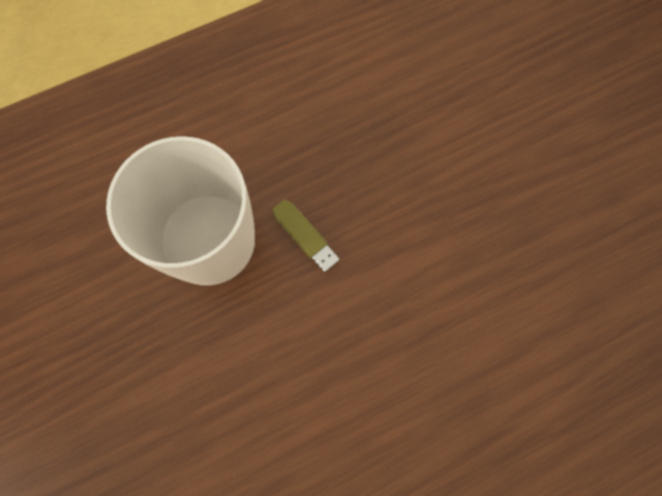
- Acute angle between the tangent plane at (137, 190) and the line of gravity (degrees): 3°
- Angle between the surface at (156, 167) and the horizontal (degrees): 87°
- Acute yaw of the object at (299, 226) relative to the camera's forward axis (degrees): 41°
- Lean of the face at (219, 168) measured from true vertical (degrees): 3°
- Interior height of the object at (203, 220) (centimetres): 6.8 centimeters
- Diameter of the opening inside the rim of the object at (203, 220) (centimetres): 6.6 centimeters
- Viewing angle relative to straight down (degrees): 15°
